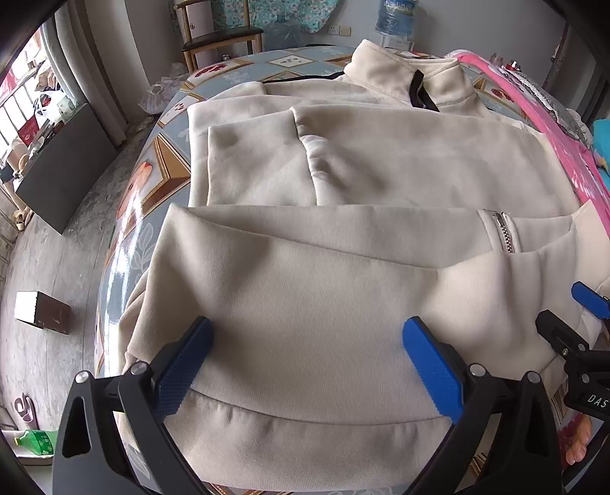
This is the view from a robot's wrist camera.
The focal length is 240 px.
Say which is nearer to the lens: point (308, 176) or point (122, 172).
Answer:
point (308, 176)
Of point (300, 186) and point (432, 136), which sits deeper in the scene?
Answer:
point (432, 136)
what depth is point (429, 261) at
Report lengths in cm. Number only.
Answer:
11.3
What's the camera depth reading for point (348, 190)? Report lengths in cm. Number only.
Answer:
13.0
Point (432, 136) and point (348, 190): distance? Report lengths in cm. Number only.
Answer:
12.3
